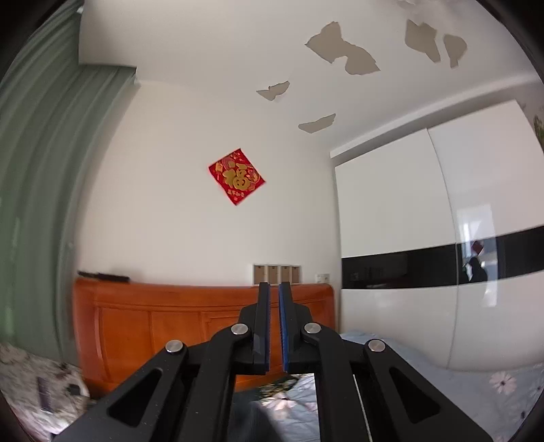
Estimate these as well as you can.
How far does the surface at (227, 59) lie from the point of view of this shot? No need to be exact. 0.92 meters.
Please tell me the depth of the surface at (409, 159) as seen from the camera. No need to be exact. 1.21 meters.
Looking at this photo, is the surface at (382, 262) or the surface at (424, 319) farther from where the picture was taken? The surface at (382, 262).
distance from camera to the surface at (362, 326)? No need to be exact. 1.32 meters.
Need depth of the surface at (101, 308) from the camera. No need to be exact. 0.58 meters.
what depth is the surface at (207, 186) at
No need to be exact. 1.09 meters.
